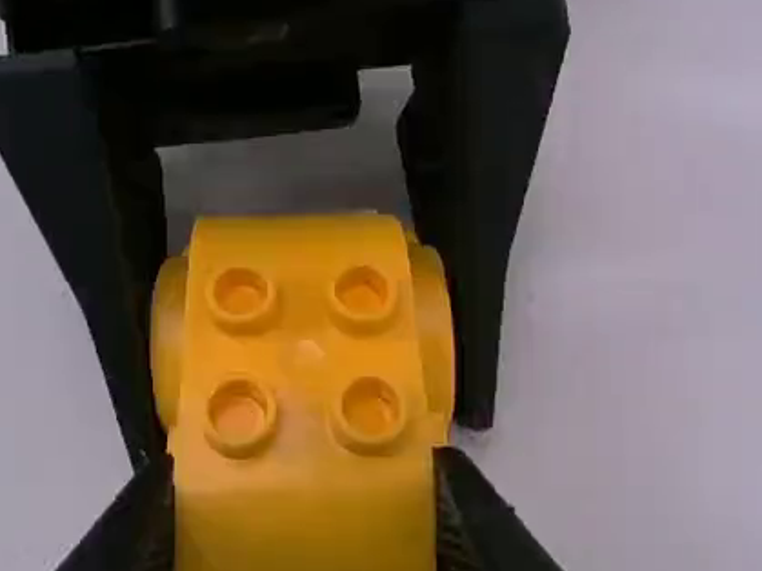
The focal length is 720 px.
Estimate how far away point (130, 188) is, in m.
0.123
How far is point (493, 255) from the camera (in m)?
0.125
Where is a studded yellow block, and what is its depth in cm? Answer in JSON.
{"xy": [302, 351], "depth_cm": 9.3}
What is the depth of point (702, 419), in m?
0.142
